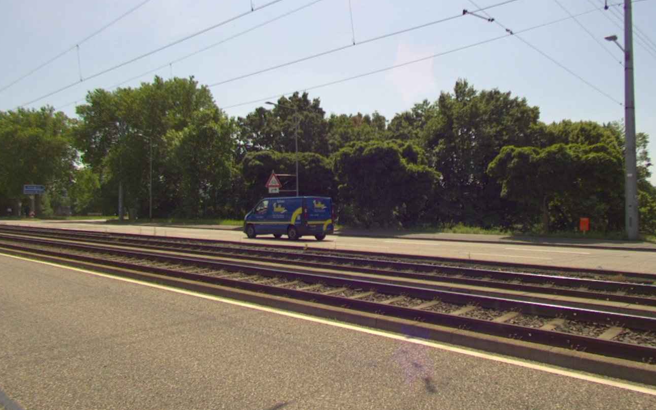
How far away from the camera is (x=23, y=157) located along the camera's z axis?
77090mm

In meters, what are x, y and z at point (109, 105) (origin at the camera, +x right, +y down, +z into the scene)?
(-26.60, -11.85, 62.71)

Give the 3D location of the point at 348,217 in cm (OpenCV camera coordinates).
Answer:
(91, 53, 2194)

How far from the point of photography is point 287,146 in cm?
4455

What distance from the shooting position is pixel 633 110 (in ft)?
70.6

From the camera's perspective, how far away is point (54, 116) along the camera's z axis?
80812mm

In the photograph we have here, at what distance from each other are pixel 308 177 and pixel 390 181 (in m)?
8.27

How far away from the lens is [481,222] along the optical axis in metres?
46.1

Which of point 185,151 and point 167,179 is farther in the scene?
point 167,179

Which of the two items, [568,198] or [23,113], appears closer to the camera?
[568,198]

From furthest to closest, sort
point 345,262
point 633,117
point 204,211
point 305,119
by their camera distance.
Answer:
point 204,211
point 305,119
point 633,117
point 345,262

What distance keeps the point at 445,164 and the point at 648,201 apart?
1668cm

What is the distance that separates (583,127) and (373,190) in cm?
2057

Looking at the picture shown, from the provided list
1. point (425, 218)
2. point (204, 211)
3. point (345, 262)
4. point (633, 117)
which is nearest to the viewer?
point (345, 262)

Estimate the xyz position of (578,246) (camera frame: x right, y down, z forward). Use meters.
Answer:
(10.07, 1.64, 19.87)

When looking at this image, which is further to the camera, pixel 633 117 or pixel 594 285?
pixel 633 117

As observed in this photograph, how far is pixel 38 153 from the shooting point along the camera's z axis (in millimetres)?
74993

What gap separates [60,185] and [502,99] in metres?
68.8

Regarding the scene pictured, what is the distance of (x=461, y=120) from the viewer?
4182cm

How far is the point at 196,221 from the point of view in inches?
2009

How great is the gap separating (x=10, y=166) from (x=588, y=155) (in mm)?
76997

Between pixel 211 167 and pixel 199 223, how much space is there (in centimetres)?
632

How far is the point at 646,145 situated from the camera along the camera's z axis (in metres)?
43.5
